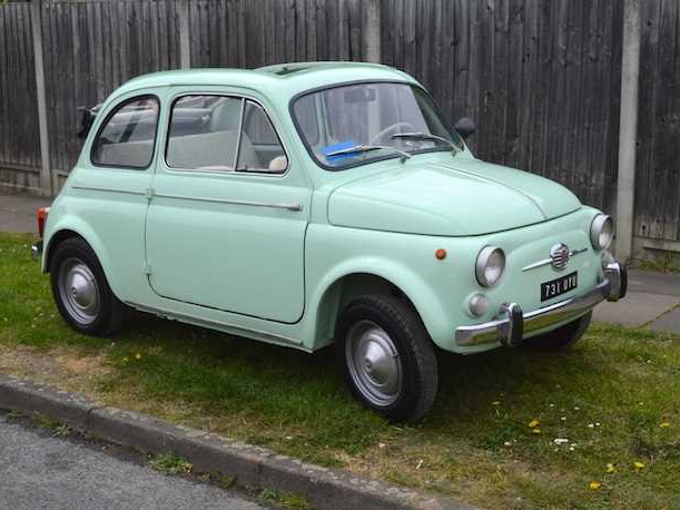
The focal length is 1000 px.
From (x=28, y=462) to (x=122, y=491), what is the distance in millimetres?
726

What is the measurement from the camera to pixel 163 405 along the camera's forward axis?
19.1 ft

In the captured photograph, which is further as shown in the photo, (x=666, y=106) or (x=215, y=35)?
(x=215, y=35)

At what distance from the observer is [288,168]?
224 inches

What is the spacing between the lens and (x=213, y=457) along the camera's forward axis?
5.16 m

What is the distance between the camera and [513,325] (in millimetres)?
5008

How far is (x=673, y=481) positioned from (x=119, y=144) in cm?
413

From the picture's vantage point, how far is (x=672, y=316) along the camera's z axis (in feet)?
23.9

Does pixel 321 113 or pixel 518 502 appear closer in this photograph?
pixel 518 502

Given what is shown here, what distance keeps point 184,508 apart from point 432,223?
1855 mm

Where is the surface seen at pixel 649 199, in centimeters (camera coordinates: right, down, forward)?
(263, -47, 855)

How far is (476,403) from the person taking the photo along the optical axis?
5676 mm

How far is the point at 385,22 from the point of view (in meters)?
9.79

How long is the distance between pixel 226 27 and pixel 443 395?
6608 millimetres

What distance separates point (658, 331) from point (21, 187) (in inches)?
376

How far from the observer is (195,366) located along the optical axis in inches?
252

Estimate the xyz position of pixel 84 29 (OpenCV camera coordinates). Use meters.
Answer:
(-3.21, -2.83, 12.59)

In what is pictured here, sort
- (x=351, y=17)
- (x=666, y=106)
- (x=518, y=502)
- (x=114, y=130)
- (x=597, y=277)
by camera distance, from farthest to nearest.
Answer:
(x=351, y=17), (x=666, y=106), (x=114, y=130), (x=597, y=277), (x=518, y=502)

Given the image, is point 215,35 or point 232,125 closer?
point 232,125

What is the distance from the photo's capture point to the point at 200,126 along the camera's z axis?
20.5ft

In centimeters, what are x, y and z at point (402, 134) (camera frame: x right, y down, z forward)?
(38, -74, 613)

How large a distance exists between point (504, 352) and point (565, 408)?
98 centimetres

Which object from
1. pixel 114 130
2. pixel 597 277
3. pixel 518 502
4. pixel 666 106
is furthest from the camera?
pixel 666 106
